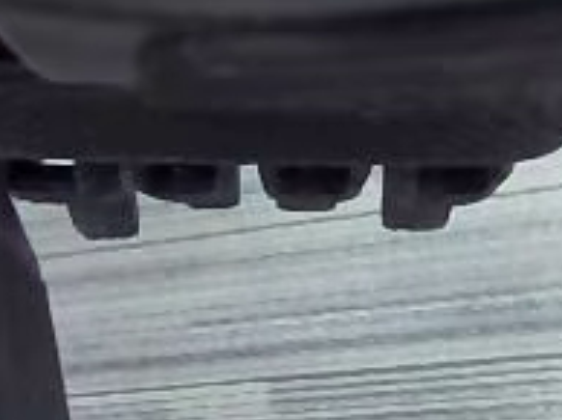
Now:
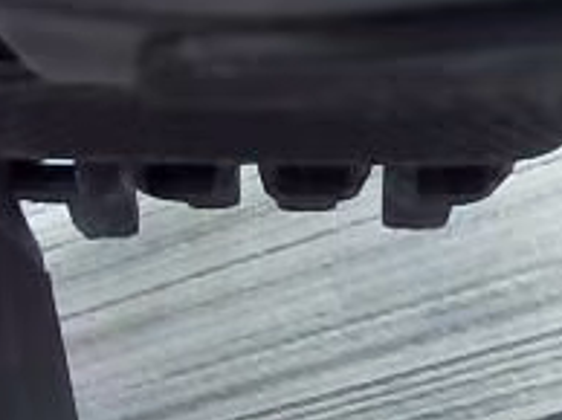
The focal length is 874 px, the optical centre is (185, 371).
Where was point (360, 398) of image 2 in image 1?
[379, 381]
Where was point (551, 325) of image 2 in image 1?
out of view
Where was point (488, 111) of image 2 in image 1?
on the gripper
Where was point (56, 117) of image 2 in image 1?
on the gripper
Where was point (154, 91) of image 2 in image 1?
on the gripper
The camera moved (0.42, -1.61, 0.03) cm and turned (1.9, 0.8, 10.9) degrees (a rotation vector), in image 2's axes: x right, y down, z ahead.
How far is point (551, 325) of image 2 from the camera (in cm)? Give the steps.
Same point in image 1: out of view, so can't triangulate
Estimated depth ≈ 57.4 cm
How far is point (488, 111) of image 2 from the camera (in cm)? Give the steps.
Same point in image 1: it moves with the camera, so can't triangulate
Estimated depth ≈ 6.8 cm
